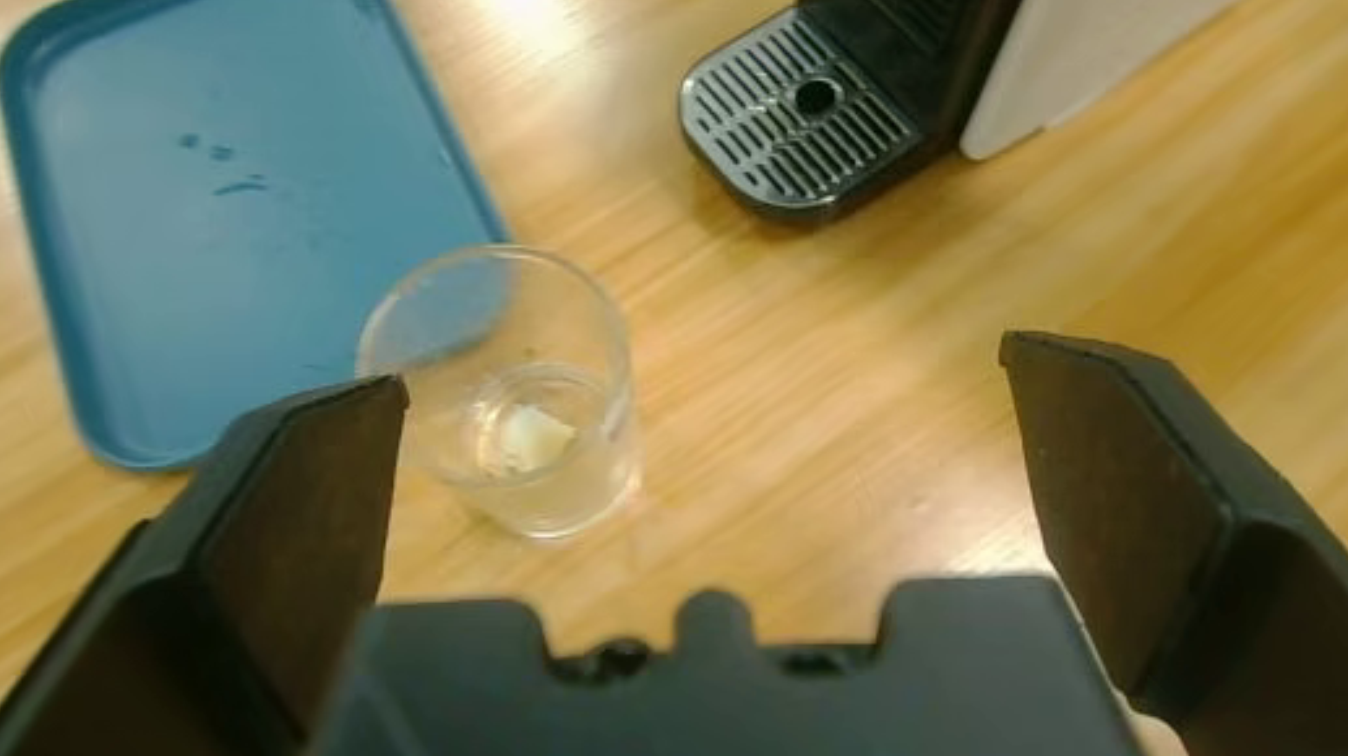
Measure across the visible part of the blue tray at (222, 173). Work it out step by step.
Real size ≈ 17.2 cm
Edge pixels: (38, 276), (428, 81)
Size in the image = √((428 - 38)² + (276 - 81)²) = 436 px
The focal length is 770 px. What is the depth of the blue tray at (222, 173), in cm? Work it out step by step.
Distance = focal length · real size / size in the image = 770 · 17.2 / 436 = 30.4 cm
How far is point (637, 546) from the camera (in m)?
0.276
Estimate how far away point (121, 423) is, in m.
0.288
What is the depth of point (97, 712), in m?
0.065
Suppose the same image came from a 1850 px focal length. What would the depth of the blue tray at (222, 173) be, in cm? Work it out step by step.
Distance = focal length · real size / size in the image = 1850 · 17.2 / 436 = 73.0 cm
